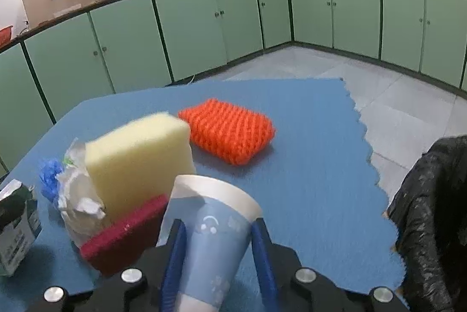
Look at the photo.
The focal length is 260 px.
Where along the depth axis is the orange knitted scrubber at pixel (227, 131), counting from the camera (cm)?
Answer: 26.8 centimeters
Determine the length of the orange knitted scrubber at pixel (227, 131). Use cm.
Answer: 11.1 centimeters
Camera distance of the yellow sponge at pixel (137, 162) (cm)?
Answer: 18.6 centimeters
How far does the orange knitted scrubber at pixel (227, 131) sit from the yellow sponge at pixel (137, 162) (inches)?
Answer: 4.4 inches
